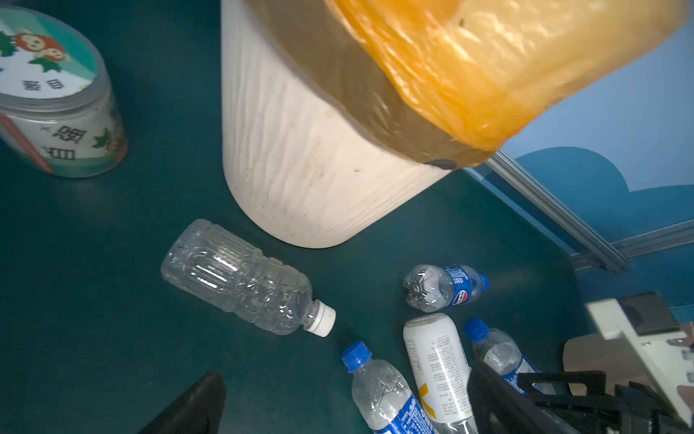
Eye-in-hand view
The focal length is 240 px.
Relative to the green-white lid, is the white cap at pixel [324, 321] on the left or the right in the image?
Right
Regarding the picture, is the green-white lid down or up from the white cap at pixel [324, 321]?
Up
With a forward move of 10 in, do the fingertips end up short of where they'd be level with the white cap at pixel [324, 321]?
No
